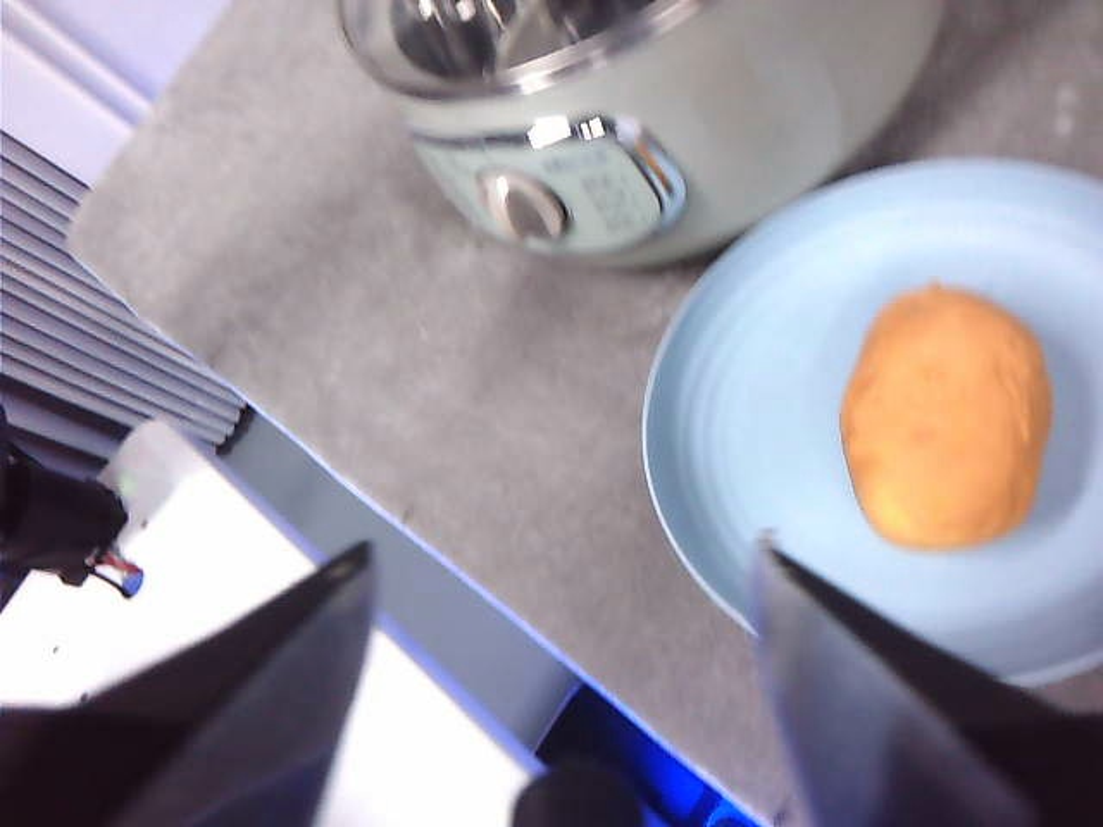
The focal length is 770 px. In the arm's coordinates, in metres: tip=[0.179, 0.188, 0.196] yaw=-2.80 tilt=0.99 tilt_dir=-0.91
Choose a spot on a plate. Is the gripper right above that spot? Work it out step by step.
Plate: at (755, 357)
Going straight down, the gripper lands at: (779, 726)
Error right in the picture ≈ 0.013 m (measured parallel to the ground, though from here the point appears left of the landing spot)
Error up in the picture ≈ 0.143 m
Picture right, in the arm's axes = (cos(yaw), sin(yaw)) = (cos(-2.80), sin(-2.80)) = (-0.942, -0.335)
Picture up, in the arm's axes = (-sin(yaw), cos(yaw)) = (0.335, -0.942)
Move = error right × picture right + error up × picture up = 0.013 × (-0.942, -0.335) + 0.143 × (0.335, -0.942) = (0.036, -0.139) m
Goal = tip + move = (0.179, 0.188) + (0.036, -0.139) = (0.215, 0.049) m
Distance to move = √(0.036² + (-0.139)²) = 0.144 m
Lined up (within 0.02 m)? 0.144 ≥ 0.02, so no
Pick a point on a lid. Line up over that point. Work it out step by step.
Lid: at (423, 47)
Going straight down, the gripper lands at: (779, 726)
Error right in the picture ≈ -0.096 m
Error up in the picture ≈ 0.273 m
Picture right, in the arm's axes = (cos(yaw), sin(yaw)) = (cos(-2.80), sin(-2.80)) = (-0.942, -0.335)
Picture up, in the arm's axes = (-sin(yaw), cos(yaw)) = (0.335, -0.942)
Move = error right × picture right + error up × picture up = -0.096 × (-0.942, -0.335) + 0.273 × (0.335, -0.942) = (0.182, -0.225) m
Goal = tip + move = (0.179, 0.188) + (0.182, -0.225) = (0.361, -0.037) m
Distance to move = √(0.182² + (-0.225)²) = 0.289 m
Lined up to begin with (within 0.02 m)? 0.289 ≥ 0.02, so no
